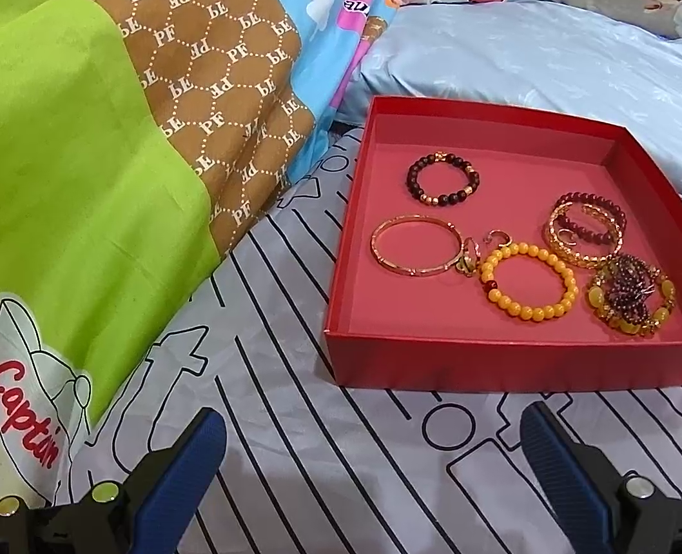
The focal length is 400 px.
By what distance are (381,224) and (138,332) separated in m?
0.171

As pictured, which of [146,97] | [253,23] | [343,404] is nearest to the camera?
[343,404]

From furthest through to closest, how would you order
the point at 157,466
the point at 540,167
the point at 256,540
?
the point at 540,167
the point at 256,540
the point at 157,466

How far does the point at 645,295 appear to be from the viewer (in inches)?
7.77

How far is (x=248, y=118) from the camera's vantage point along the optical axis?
25.1 centimetres

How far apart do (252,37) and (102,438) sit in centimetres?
28.7

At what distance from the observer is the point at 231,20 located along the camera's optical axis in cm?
24.4

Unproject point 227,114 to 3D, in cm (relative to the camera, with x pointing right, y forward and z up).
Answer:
(-7.7, 24.5, 11.0)

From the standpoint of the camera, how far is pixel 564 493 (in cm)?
6.9

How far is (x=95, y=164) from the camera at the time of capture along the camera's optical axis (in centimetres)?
19.6

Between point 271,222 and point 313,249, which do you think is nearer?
point 313,249

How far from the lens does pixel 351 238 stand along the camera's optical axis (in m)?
0.218

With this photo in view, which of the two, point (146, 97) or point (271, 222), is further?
point (271, 222)

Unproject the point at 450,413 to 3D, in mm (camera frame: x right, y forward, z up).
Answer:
(52, 179, -66)

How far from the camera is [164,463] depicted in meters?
0.076

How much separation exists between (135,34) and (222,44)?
72 millimetres

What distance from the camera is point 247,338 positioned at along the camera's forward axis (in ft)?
0.710

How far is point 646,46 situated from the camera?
1.955ft

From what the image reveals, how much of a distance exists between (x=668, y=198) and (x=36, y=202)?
42.0 cm

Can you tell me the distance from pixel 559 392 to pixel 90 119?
0.992ft

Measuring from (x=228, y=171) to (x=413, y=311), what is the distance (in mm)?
148

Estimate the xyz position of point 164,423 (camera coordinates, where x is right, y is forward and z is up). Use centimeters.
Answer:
(-9.4, 18.4, -7.5)

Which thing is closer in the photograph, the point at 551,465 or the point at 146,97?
the point at 551,465
